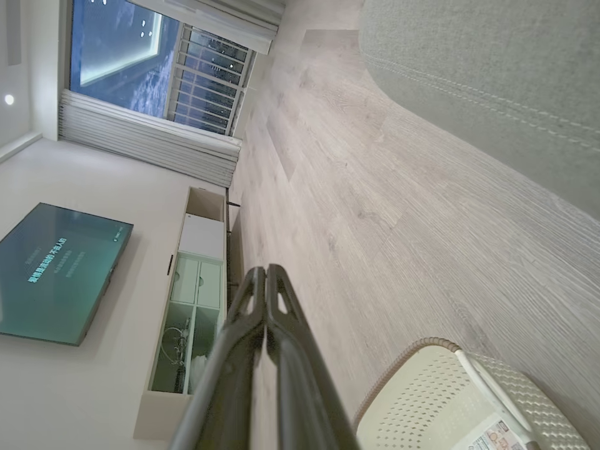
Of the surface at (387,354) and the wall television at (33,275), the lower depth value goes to the surface at (387,354).
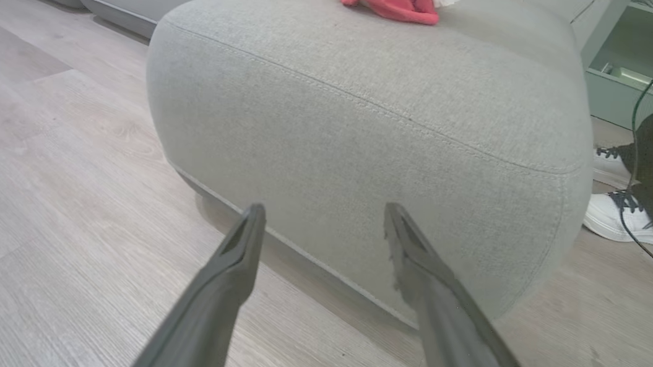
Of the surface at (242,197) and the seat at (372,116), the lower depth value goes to the seat at (372,116).
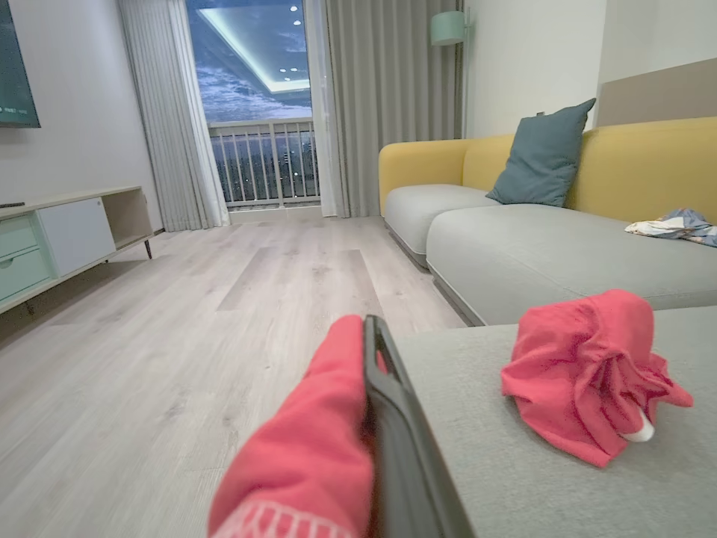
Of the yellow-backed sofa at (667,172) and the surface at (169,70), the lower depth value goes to the yellow-backed sofa at (667,172).
